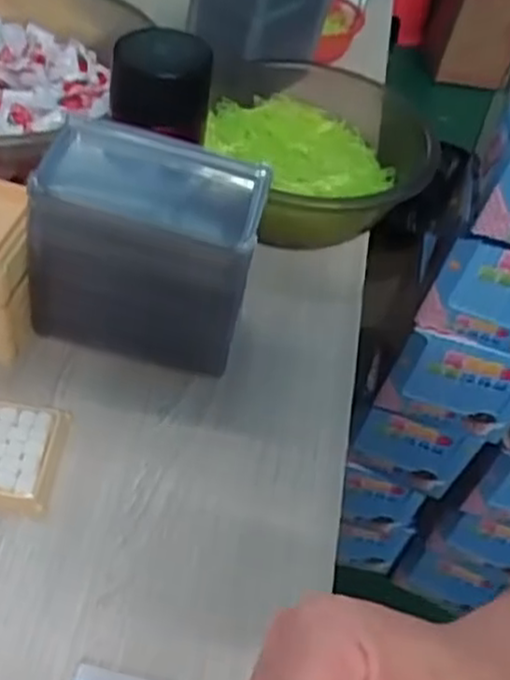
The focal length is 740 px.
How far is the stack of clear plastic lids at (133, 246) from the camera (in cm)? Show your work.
Endpoints: (28, 185), (256, 243)
Physical size ≈ 16.2 cm
Apparent size = √((256 − 28)² + (243 − 185)²) = 235 px
Depth = focal length × physical size ÷ apparent size = 740 × 16.2 ÷ 235 = 51.0 cm
